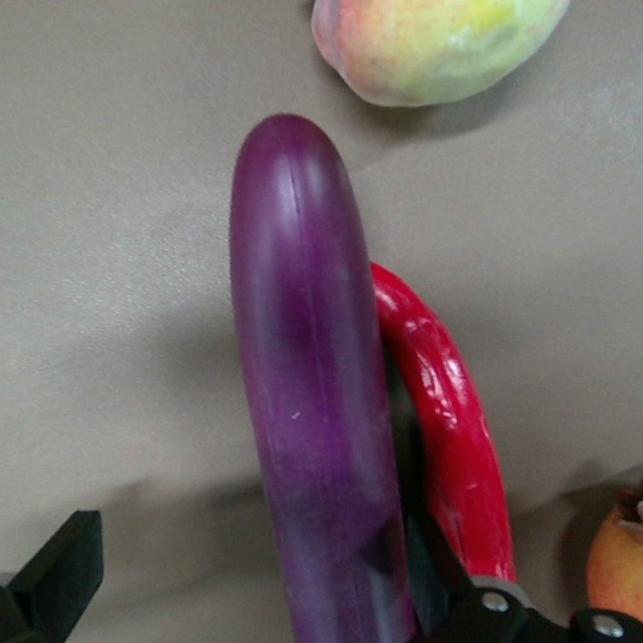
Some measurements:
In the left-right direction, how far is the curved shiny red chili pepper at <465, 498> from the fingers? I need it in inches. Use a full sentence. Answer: Measured sideways from the fingers, the position of the curved shiny red chili pepper at <465, 498> is 2.5 in to the right.
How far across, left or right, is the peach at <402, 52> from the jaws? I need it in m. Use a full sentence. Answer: Laterally, the peach at <402, 52> lies away from the gripper tips by 0.037 m to the right.
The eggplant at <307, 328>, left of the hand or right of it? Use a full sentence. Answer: The eggplant at <307, 328> is positioned to the gripper's right.
